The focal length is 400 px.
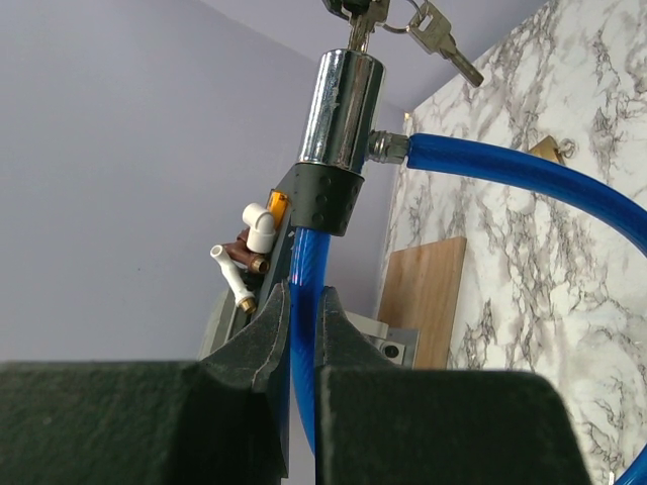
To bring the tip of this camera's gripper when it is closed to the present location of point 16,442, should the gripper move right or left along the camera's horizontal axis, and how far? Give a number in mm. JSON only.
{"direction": "left", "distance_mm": 17}

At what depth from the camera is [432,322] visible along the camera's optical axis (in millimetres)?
690

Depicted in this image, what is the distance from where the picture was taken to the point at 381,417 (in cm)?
3.1

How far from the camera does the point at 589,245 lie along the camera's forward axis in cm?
49.1

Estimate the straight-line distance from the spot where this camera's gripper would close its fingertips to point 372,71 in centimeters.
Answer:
8.2

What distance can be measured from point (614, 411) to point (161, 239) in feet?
2.372

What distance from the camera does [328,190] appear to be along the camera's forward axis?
0.426ft

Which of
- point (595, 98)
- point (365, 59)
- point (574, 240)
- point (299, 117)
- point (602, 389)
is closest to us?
point (365, 59)

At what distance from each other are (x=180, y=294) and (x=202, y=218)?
0.510 ft

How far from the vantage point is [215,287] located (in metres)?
0.768

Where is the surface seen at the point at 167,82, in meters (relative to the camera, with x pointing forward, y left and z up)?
(0.819, 0.331, 0.344)

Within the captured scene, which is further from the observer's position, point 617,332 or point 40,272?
point 40,272

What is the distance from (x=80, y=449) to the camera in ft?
0.098

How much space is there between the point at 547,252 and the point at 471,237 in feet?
0.520

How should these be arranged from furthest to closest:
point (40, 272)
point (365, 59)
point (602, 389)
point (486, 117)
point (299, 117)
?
point (299, 117)
point (486, 117)
point (40, 272)
point (602, 389)
point (365, 59)

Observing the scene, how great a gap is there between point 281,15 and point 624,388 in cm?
92.8

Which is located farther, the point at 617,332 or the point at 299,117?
the point at 299,117

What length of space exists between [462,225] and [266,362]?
2.284ft

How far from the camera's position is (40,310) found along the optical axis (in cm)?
64.3

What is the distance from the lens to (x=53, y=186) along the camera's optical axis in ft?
2.260

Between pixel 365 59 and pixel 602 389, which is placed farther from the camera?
pixel 602 389

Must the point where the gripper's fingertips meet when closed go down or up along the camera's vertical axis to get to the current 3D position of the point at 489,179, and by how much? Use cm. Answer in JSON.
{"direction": "up", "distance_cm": 4.3}

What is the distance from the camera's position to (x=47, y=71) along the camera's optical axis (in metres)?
0.724

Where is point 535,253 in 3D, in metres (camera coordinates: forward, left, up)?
(0.562, -0.298, -0.008)

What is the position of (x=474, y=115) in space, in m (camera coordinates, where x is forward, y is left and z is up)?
(0.803, -0.302, 0.268)

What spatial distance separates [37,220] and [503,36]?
95.2cm

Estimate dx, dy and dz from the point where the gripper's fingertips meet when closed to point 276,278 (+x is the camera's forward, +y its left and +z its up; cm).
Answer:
(37.1, 5.9, -2.2)
